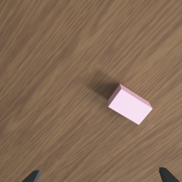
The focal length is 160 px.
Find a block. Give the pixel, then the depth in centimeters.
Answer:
(129, 104), 17.7 centimeters

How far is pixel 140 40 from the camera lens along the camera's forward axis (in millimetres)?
168

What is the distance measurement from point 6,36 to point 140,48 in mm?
147

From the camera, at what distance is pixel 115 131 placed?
0.699ft

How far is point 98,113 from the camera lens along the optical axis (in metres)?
0.205

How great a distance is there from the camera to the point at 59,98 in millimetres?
203

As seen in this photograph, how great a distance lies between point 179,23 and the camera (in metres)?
0.158

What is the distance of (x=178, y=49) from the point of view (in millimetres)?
167

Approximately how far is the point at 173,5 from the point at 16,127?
0.783 feet

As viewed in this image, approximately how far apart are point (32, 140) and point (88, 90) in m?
0.109

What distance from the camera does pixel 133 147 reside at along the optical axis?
0.723 ft

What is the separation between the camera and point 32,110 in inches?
8.36

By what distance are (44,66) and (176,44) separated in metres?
0.152

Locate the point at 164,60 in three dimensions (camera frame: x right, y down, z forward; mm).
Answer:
(85, -35, 173)

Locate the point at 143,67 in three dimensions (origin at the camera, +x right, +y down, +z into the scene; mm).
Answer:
(61, -28, 178)
